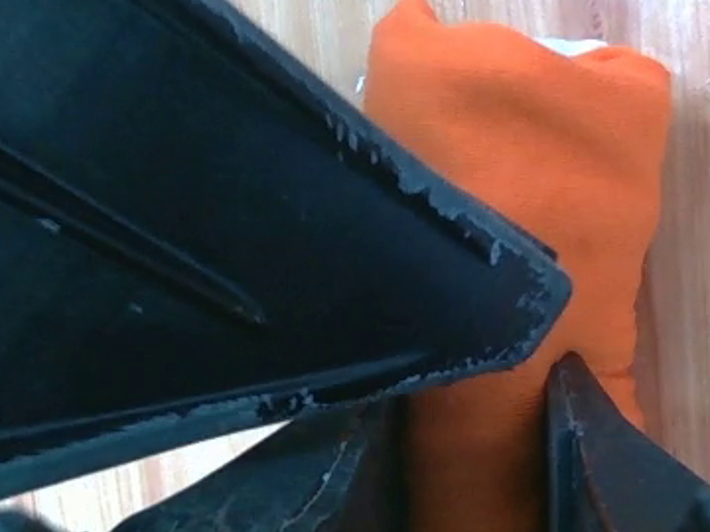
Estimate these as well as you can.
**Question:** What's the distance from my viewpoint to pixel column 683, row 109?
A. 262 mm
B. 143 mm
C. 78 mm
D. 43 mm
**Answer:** B

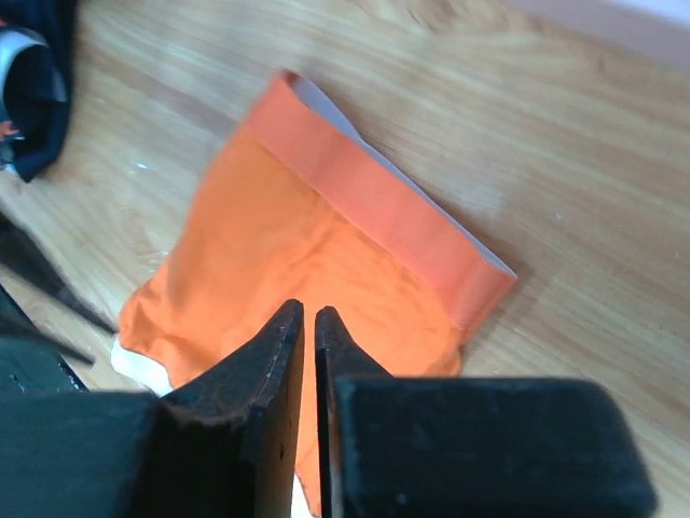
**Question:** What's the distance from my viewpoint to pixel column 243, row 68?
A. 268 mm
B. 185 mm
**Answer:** A

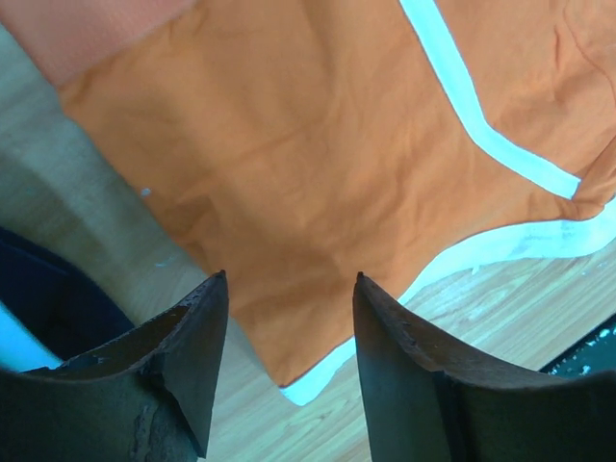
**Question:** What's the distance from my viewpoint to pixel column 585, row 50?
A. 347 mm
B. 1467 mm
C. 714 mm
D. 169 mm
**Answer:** D

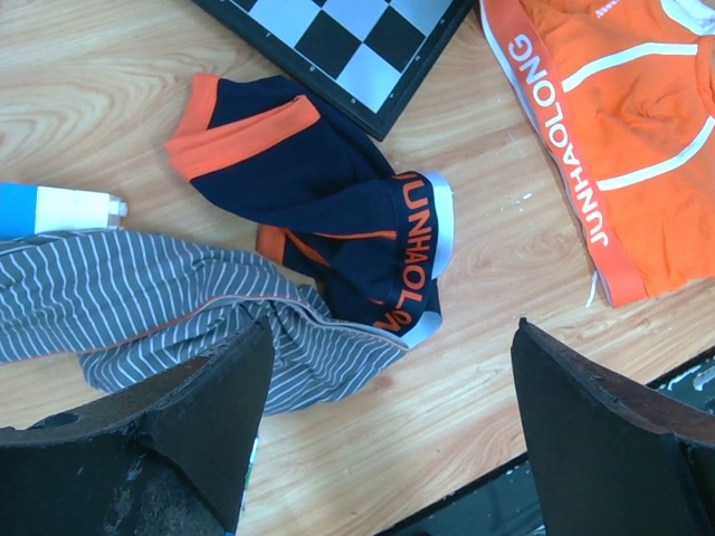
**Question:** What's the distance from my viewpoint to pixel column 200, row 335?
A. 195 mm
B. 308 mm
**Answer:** B

